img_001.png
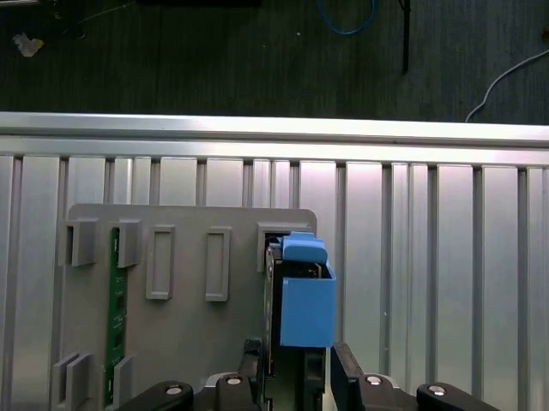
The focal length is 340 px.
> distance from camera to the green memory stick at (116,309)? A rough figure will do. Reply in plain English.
Roughly 0.26 metres from the viewpoint.
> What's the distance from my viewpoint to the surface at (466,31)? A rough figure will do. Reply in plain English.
Maybe 1.14 metres.
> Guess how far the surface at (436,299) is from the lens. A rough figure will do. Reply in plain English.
0.29 metres, roughly.
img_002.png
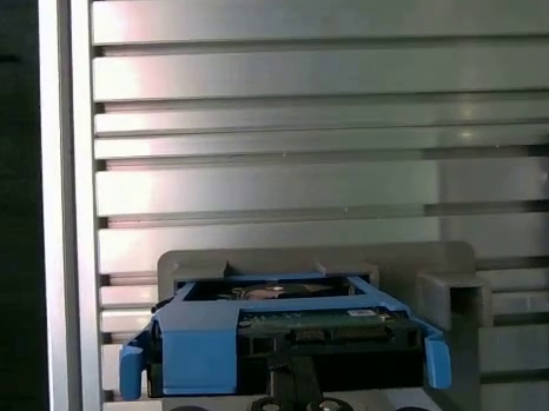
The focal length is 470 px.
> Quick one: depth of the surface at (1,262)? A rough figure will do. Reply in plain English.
1.12 metres or so.
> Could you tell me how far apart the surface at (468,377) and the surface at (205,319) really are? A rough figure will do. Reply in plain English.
About 0.23 metres apart.
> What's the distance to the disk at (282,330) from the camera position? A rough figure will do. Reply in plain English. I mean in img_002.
It's about 0.17 metres away.
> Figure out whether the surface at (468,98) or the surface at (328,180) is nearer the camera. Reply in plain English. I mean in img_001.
Looks like the surface at (328,180).
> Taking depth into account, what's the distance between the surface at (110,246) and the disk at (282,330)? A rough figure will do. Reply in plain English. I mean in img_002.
About 0.19 metres.
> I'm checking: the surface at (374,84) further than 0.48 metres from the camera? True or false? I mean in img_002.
False.
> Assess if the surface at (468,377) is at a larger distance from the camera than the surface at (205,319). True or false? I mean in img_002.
True.
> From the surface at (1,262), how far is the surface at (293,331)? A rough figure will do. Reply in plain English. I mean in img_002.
About 1.17 metres.
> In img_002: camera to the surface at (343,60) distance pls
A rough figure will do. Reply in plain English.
Around 0.33 metres.
